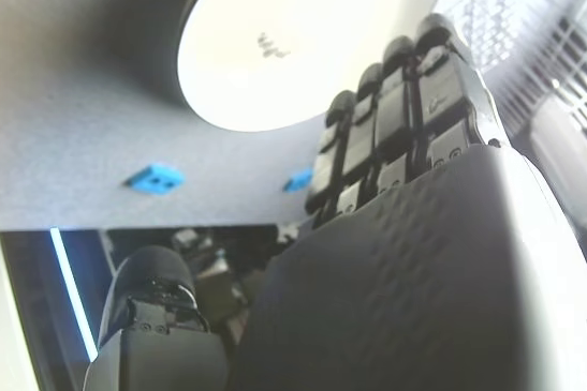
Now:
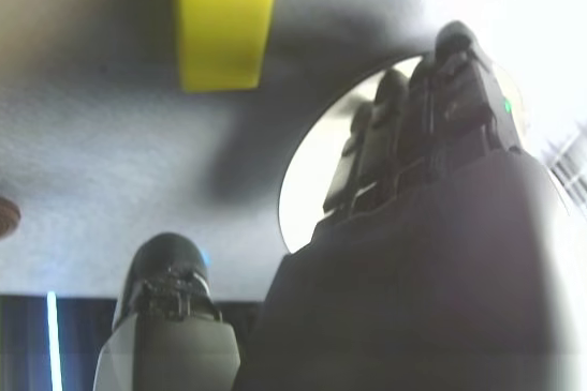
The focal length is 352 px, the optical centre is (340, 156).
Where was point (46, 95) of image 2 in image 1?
out of view
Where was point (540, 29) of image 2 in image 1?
out of view
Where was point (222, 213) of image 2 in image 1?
[168, 116]
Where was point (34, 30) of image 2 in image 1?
out of view
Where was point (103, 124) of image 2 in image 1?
out of view
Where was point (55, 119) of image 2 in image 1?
out of view
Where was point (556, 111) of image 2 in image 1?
out of view
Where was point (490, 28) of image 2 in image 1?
out of view
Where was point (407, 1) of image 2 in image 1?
out of view
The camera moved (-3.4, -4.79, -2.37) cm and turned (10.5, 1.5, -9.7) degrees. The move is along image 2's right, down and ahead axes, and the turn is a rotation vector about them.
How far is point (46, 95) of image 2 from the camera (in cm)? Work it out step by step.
Same point in image 1: out of view, so can't triangulate
Estimated depth ≈ 12.7 cm
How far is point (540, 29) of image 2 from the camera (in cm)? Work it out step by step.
Same point in image 1: out of view, so can't triangulate
Estimated depth ≈ 23.5 cm
